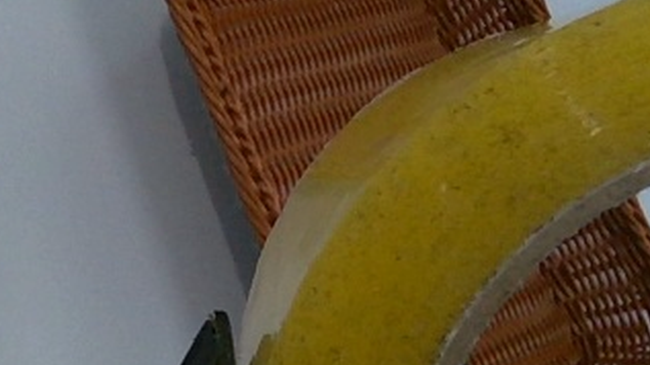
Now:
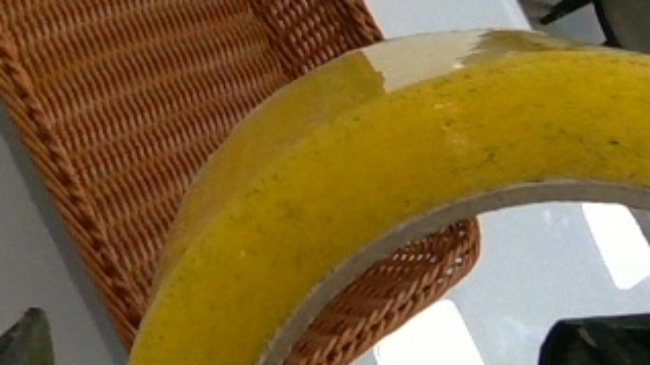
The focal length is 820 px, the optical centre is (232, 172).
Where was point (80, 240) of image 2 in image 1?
hidden
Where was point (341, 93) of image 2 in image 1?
moved
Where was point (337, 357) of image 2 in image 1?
out of view
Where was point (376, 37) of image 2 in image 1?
hidden
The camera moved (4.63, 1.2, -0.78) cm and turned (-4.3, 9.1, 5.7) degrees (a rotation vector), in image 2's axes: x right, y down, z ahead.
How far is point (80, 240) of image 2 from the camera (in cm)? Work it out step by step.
Match in image 1: hidden, so can't triangulate
Depth ≈ 36.4 cm
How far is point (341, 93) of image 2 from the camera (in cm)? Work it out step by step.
Match in image 1: it moved, so can't triangulate
Depth ≈ 9.3 cm
